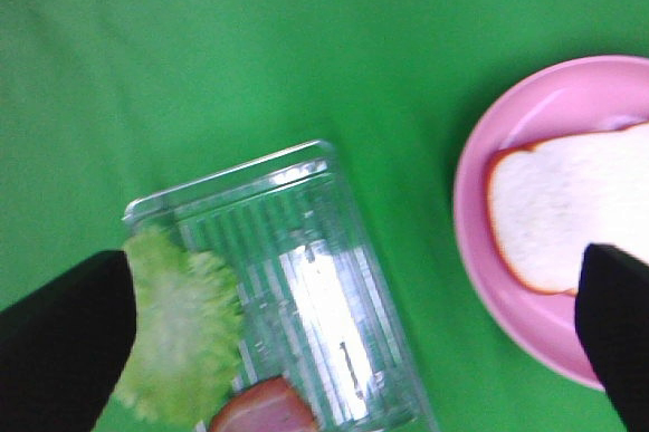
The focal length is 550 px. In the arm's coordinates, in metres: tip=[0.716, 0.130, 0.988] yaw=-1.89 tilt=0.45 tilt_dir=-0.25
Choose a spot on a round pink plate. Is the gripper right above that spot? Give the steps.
Round pink plate: at (604, 92)
Spot straight below the gripper: (358, 219)
Offset right in the image ≈ 0.161 m
Offset up in the image ≈ 0.087 m
Image right, in the arm's axes = (cos(yaw), sin(yaw)) = (cos(-1.89), sin(-1.89)) = (-0.314, -0.949)
Image up, in the arm's axes = (-sin(yaw), cos(yaw)) = (0.949, -0.314)
Move = offset right * image right + offset up * image up = 0.161 * (-0.314, -0.949) + 0.087 * (0.949, -0.314) = (0.032, -0.180) m
Goal = tip + move = (0.716, 0.130) + (0.032, -0.180) = (0.748, -0.050) m
Length of the move = sqrt(0.032^2 + (-0.180)^2) = 0.183 m
Lined up (within 0.02 m)? 0.183 >= 0.02, so no
